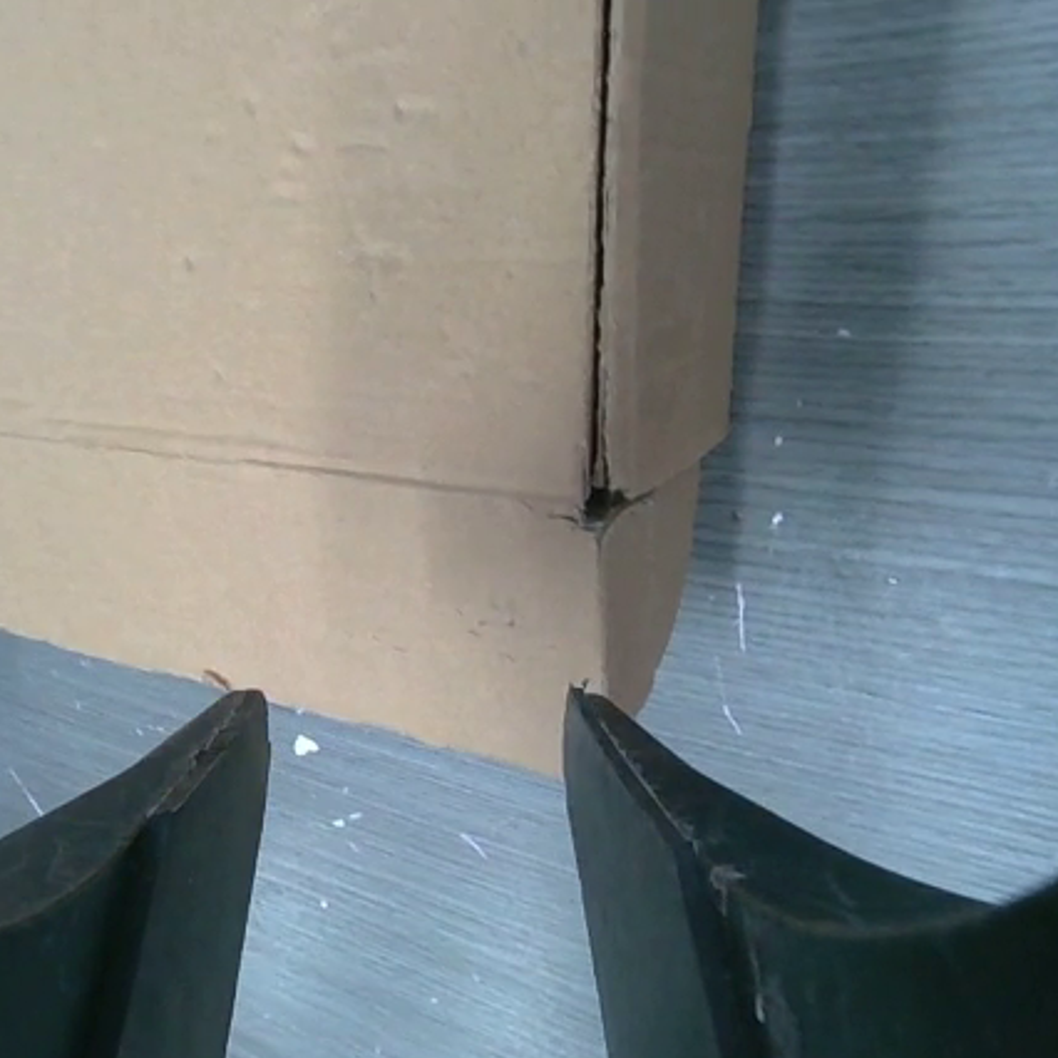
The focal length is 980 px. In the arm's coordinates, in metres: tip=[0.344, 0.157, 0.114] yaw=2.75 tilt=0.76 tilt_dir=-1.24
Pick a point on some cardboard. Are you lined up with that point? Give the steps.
Cardboard: pixel (266, 341)
Going straight down, the gripper lands at: (512, 636)
Offset right in the picture: about -0.052 m
Offset up in the picture: about 0.050 m
Picture right, in the arm's axes = (cos(yaw), sin(yaw)) = (cos(2.75), sin(2.75)) = (-0.924, 0.382)
Picture up, in the arm's axes = (-sin(yaw), cos(yaw)) = (-0.382, -0.924)
Move = offset right * picture right + offset up * picture up = -0.052 * (-0.924, 0.382) + 0.050 * (-0.382, -0.924) = (0.029, -0.066) m
Goal = tip + move = (0.344, 0.157) + (0.029, -0.066) = (0.373, 0.091) m
Length of the move = sqrt(0.029^2 + (-0.066)^2) = 0.072 m
Lined up (within 0.02 m)? 0.072 >= 0.02, so no
